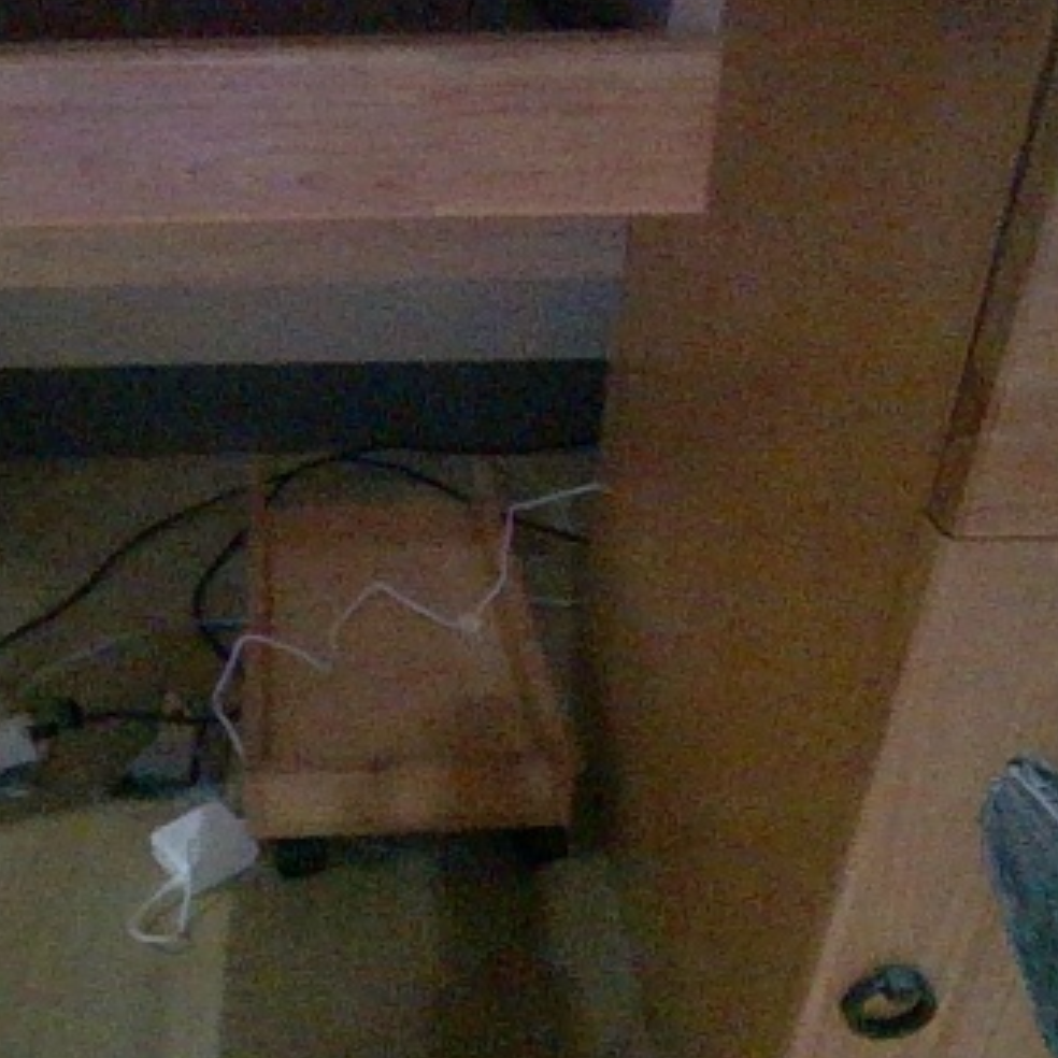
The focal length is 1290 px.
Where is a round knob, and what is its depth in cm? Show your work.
Pixel: (891, 1001)
Opposite edges: (852, 1028), (927, 978)
Apparent span = √((927 - 852)² + (1028 - 978)²) = 90 px
Actual span ≈ 3.9 cm
Distance = focal length · actual span / apparent span = 1290 · 3.9 / 90 = 55.9 cm
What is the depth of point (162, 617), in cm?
119.3
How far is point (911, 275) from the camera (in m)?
0.447
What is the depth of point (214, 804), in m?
0.987
